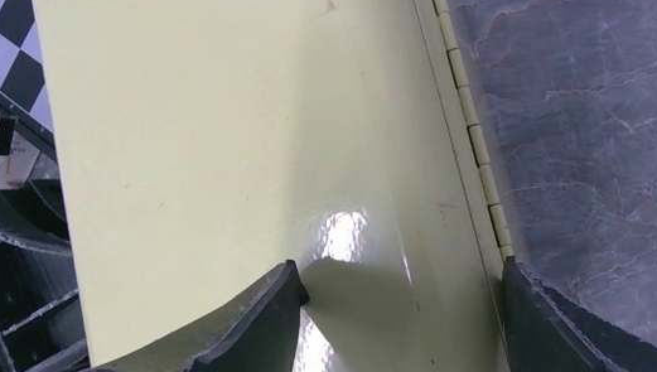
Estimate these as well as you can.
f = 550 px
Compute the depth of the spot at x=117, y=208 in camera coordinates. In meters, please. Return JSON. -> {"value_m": 0.197}
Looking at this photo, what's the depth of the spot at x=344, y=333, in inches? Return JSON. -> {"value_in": 5.9}
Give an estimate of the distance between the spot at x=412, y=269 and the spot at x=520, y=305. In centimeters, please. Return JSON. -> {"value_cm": 3.2}
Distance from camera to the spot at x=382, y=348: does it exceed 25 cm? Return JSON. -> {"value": false}
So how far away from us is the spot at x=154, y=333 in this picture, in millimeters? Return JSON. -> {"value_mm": 186}
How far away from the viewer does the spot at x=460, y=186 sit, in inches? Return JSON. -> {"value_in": 5.9}
